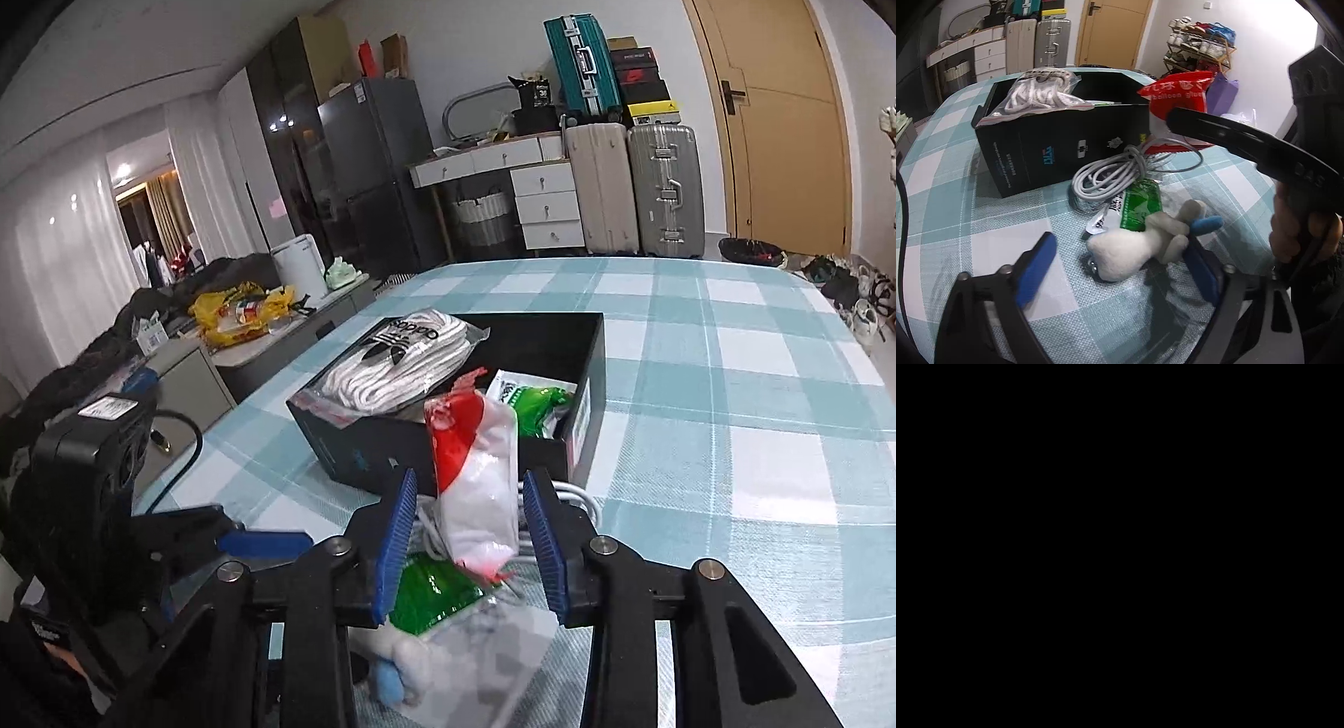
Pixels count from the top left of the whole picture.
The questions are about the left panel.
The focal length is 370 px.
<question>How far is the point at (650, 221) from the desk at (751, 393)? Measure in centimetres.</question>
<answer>The distance is about 168.4 cm.</answer>
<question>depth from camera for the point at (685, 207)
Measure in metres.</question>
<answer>About 1.371 m from the camera.</answer>
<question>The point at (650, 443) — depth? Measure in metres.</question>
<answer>0.207 m.</answer>
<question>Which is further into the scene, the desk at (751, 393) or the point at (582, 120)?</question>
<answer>The point at (582, 120) is farther.</answer>
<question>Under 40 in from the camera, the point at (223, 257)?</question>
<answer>Nope.</answer>
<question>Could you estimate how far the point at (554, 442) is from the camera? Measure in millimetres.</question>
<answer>I'd estimate 136 mm.</answer>
